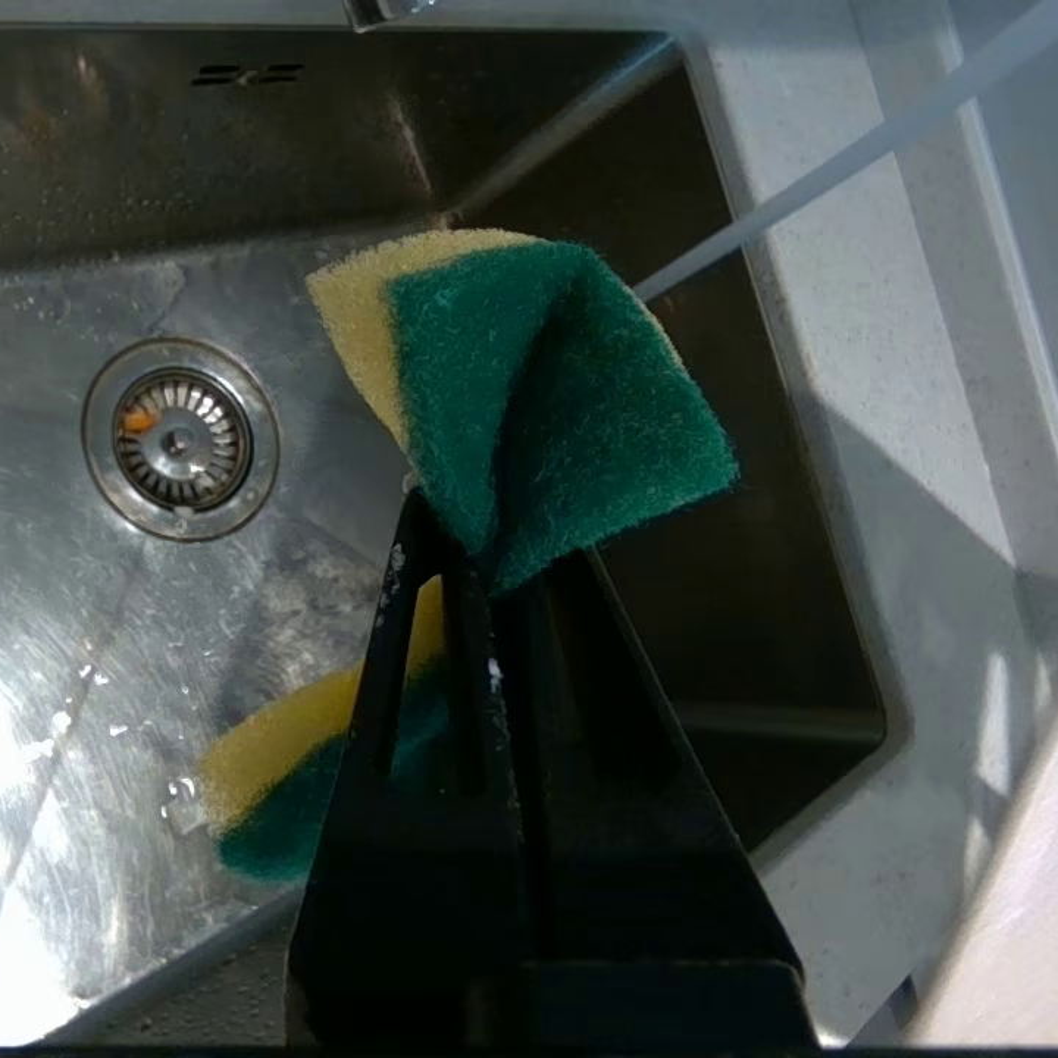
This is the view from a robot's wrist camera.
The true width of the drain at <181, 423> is 4.5 inches.
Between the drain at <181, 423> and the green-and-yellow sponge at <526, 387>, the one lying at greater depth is the drain.
